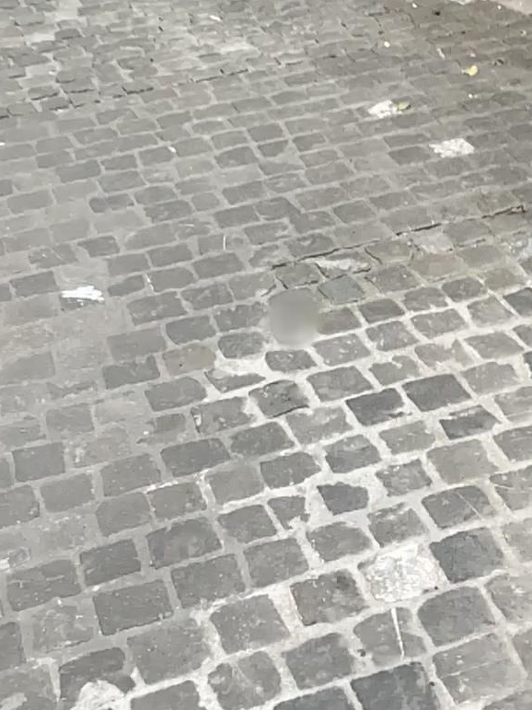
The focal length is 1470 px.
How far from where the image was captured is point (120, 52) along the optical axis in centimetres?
443

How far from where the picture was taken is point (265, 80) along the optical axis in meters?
4.14

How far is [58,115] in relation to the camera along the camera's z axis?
402cm

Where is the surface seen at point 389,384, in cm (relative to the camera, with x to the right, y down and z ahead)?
(23, 5, 273)

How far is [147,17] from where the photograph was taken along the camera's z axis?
4.70 metres

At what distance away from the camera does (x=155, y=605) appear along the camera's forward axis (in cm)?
229

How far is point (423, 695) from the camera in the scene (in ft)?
6.80

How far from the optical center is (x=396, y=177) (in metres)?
3.49

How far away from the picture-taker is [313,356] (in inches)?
112

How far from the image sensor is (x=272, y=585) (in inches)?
90.6

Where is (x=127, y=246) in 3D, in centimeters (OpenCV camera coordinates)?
(-31, -24, 330)
